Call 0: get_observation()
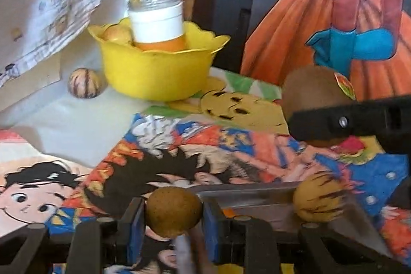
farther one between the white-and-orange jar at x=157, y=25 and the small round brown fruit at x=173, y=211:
the white-and-orange jar
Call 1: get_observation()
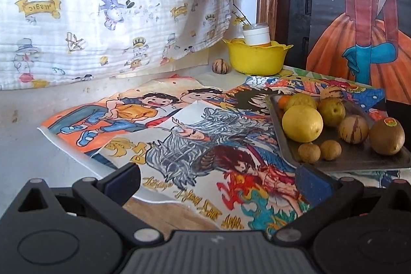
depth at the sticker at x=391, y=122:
0.281 metres
